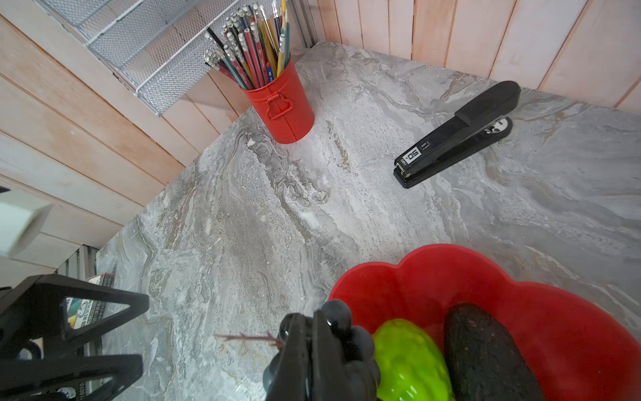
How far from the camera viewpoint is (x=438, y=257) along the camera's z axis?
0.676 ft

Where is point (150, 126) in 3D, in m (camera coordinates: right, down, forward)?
(-0.339, -0.143, 0.491)

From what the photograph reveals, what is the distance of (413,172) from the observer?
28.5 cm

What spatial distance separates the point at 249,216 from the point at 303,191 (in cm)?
10.0

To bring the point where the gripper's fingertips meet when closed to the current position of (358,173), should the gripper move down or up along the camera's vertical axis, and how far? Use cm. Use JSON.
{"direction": "up", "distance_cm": 8.2}

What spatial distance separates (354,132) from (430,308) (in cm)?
26.3

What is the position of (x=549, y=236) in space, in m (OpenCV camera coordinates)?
(0.243, 0.037, 0.223)

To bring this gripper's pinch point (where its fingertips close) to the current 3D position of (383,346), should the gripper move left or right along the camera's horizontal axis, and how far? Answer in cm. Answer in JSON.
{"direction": "right", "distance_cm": 6.5}

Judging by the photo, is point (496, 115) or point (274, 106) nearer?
point (496, 115)

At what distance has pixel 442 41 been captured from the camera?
0.372m

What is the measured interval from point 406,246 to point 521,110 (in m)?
0.230

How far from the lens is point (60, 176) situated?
0.439m

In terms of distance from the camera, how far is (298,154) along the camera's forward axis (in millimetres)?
402

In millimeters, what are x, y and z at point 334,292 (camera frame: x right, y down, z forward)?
(28, 89, 222)

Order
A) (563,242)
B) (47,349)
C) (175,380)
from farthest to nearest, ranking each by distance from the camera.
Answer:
(175,380) > (563,242) > (47,349)

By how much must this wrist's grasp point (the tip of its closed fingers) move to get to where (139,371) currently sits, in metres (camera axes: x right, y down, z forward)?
(-0.109, 0.058, 0.054)

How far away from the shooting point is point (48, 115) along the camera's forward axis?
1.279 feet

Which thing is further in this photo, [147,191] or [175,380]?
[147,191]

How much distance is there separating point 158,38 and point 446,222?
0.545 metres

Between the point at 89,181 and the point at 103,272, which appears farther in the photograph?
the point at 89,181

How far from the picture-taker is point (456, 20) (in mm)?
337

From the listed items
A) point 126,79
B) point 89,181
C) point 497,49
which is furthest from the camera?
point 89,181

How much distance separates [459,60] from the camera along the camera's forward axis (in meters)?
0.371

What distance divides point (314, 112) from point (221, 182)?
8.79 inches

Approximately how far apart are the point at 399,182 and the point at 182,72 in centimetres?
37.1

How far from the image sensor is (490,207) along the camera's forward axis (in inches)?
9.99

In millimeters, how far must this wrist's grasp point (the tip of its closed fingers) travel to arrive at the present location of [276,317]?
215
